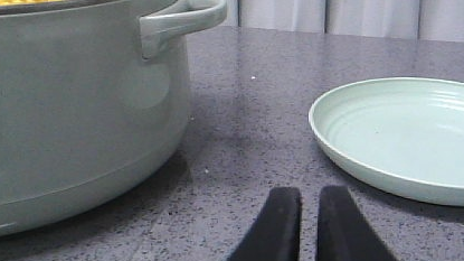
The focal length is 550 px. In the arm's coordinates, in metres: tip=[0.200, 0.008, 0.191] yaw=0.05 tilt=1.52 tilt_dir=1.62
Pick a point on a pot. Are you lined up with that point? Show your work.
Pot: pixel (55, 106)
Going straight down, the gripper lands: below the picture
Error right in the picture ≈ -0.127 m
Error up in the picture ≈ 0.160 m
Picture right, in the arm's axes = (cos(yaw), sin(yaw)) = (cos(0.05), sin(0.05)) = (0.999, 0.050)
Picture up, in the arm's axes = (-sin(yaw), cos(yaw)) = (-0.050, 0.999)
Move = error right * picture right + error up * picture up = -0.127 * (0.999, 0.050) + 0.160 * (-0.050, 0.999) = (-0.135, 0.153) m
Goal = tip + move = (0.200, 0.008) + (-0.135, 0.153) = (0.065, 0.161) m
Length of the move = sqrt((-0.135)^2 + 0.153^2) = 0.204 m
Lined up (within 0.02 m)? 0.204 >= 0.02, so no
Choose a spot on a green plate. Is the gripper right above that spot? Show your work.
Green plate: pixel (446, 139)
Going straight down, the gripper lands: below the picture
Error right in the picture ≈ 0.116 m
Error up in the picture ≈ 0.294 m
Picture right, in the arm's axes = (cos(yaw), sin(yaw)) = (cos(0.05), sin(0.05)) = (0.999, 0.050)
Picture up, in the arm's axes = (-sin(yaw), cos(yaw)) = (-0.050, 0.999)
Move = error right * picture right + error up * picture up = 0.116 * (0.999, 0.050) + 0.294 * (-0.050, 0.999) = (0.101, 0.300) m
Goal = tip + move = (0.200, 0.008) + (0.101, 0.300) = (0.301, 0.308) m
Length of the move = sqrt(0.101^2 + 0.300^2) = 0.317 m
Lined up (within 0.02 m)? 0.317 >= 0.02, so no
